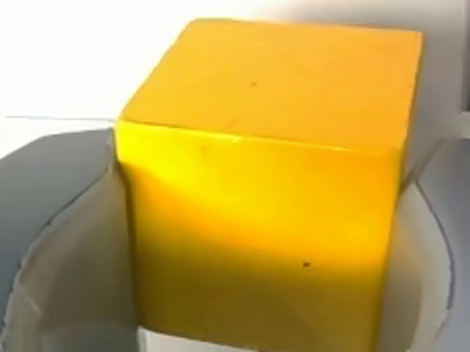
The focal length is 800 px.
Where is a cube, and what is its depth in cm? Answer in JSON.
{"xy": [271, 184], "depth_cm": 10.6}
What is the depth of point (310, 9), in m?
0.208
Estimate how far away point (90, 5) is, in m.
0.224
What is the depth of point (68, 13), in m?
0.227
